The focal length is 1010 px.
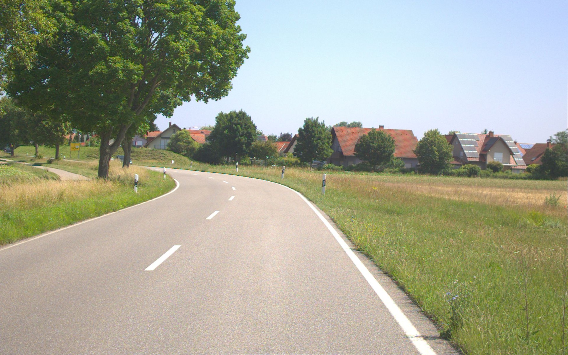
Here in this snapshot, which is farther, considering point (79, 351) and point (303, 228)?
point (303, 228)

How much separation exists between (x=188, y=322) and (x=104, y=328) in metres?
0.79

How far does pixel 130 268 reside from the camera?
552 inches

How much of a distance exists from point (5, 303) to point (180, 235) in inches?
360

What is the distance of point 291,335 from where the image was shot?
29.1ft

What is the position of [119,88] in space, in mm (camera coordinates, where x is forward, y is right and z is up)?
(44820, -7175, 3751)

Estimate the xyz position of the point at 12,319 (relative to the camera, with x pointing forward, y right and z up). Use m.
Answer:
(9.62, -2.56, -1.38)

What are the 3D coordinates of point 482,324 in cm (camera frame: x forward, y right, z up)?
(798, 157, -118)

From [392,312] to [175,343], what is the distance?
267cm

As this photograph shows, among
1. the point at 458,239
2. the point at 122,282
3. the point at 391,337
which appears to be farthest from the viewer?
the point at 458,239

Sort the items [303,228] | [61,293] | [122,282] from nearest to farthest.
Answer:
[61,293]
[122,282]
[303,228]

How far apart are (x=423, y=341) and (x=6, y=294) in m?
5.17

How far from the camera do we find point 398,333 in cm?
888

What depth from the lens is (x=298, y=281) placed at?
12.6m

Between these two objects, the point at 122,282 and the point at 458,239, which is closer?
the point at 122,282

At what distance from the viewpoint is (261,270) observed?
13.8m

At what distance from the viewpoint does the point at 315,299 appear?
1109 cm

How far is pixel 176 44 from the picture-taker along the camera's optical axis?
46401 millimetres

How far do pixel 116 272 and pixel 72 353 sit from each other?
5.61m

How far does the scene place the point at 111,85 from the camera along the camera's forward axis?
48.8m

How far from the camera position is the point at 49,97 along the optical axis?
1790 inches

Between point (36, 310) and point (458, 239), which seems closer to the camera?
point (36, 310)

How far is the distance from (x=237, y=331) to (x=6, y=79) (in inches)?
808
